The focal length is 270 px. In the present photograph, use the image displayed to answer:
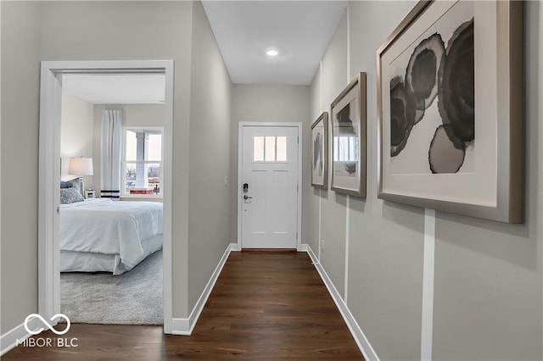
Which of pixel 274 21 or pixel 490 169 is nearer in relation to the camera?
pixel 490 169

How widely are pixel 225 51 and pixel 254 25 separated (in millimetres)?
648

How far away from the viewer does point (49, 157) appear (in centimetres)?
205

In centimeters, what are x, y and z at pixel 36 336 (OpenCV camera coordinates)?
(-170, 113, 196)

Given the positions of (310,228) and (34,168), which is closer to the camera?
(34,168)

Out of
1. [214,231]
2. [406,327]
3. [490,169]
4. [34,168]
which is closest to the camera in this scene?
[490,169]

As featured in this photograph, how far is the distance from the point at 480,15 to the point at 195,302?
2404mm

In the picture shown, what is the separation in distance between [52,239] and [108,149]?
4027 millimetres

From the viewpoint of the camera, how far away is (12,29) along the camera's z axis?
5.94ft

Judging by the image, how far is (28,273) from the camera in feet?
6.44

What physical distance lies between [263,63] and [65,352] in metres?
3.39

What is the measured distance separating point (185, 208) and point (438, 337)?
164 centimetres

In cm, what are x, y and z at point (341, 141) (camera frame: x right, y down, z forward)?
(61, -35, 238)

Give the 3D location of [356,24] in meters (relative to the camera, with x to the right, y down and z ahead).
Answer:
(0.64, -1.17, 2.04)

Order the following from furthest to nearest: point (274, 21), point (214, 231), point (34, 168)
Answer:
point (214, 231) > point (274, 21) > point (34, 168)

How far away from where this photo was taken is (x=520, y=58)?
728mm

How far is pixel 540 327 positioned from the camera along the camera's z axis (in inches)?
26.8

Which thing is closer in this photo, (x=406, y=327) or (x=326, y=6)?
(x=406, y=327)

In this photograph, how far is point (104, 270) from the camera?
10.3 ft

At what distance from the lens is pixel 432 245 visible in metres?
1.12

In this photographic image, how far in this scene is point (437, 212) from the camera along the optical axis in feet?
3.57

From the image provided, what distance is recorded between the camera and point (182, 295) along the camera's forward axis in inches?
79.0

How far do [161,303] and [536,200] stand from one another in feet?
8.67
